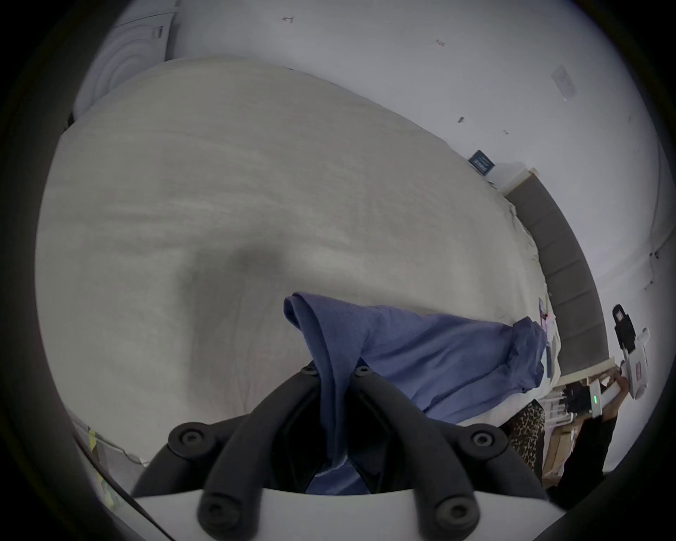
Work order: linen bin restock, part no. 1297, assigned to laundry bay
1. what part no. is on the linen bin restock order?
part no. 1297
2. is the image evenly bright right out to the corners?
No, the corners go dark from the fisheye lens's vignetting.
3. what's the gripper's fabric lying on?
It's lying on a bed or mattress with a pale cover.
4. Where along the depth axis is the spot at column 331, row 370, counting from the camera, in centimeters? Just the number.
9.1
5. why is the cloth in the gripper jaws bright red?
It isn't red, the cloth in the jaws is blue.
